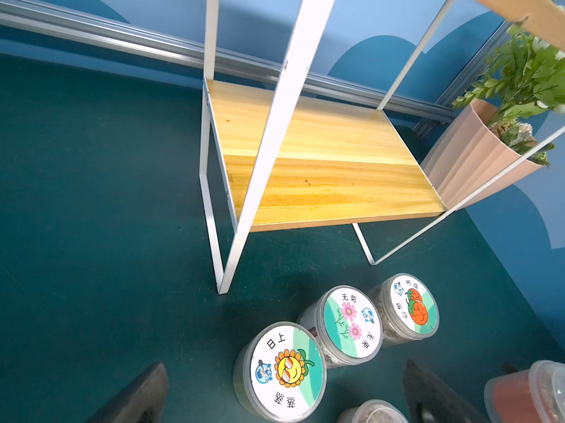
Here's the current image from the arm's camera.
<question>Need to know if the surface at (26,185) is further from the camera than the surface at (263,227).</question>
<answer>yes</answer>
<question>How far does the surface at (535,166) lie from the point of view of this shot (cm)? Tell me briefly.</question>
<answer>45.9 cm, roughly.</answer>
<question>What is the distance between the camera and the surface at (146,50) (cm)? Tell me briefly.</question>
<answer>Somewhere near 42.0 cm.</answer>
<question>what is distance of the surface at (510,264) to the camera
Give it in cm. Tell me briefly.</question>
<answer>Somewhere near 56.5 cm.</answer>
